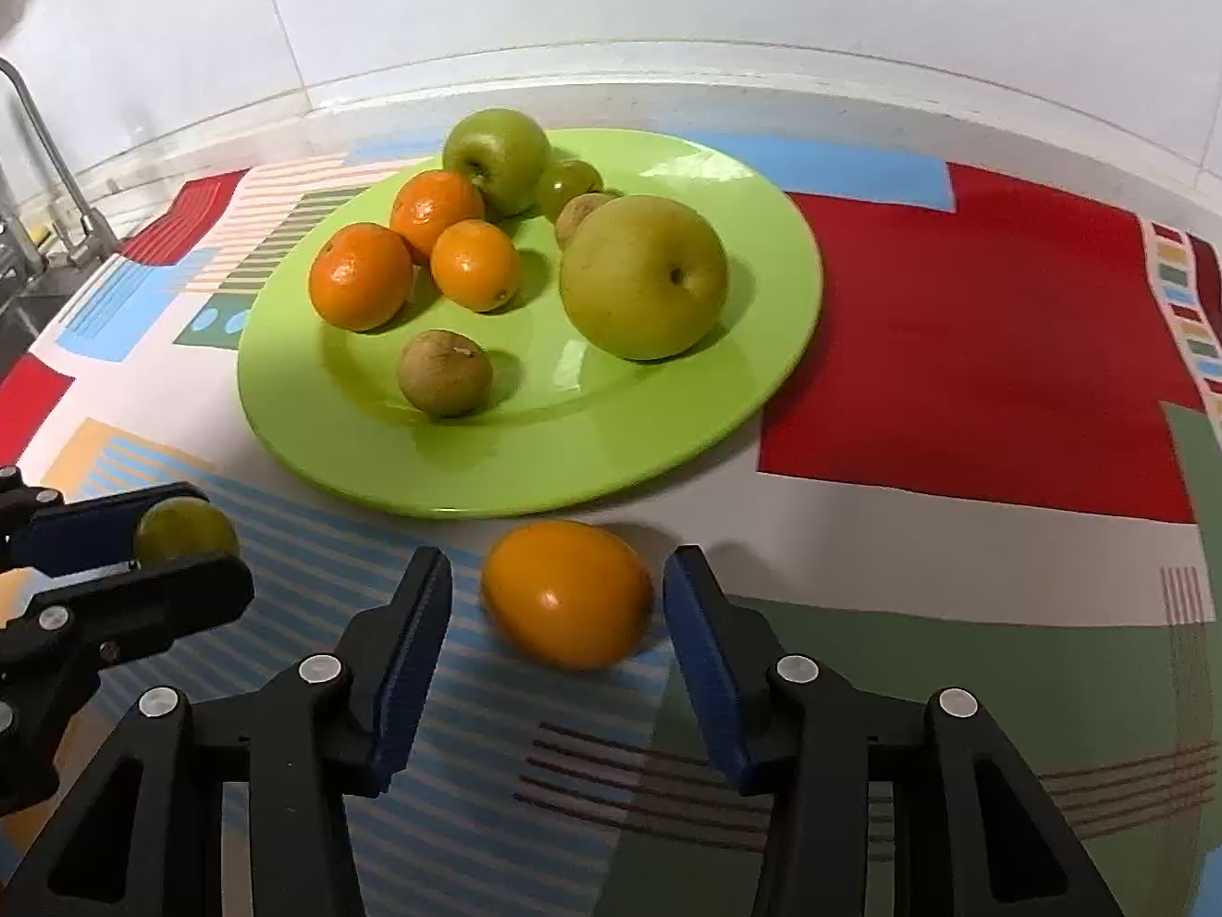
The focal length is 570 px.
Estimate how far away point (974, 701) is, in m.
0.061
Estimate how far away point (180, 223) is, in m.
0.349
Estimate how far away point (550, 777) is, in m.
0.106
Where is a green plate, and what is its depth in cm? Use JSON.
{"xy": [770, 326], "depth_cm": 15.9}
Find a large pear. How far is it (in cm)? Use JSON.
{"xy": [645, 277], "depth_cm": 14.6}
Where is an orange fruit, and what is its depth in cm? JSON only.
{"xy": [566, 594], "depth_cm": 10.7}
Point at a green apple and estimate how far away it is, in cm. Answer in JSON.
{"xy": [499, 159], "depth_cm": 21.8}
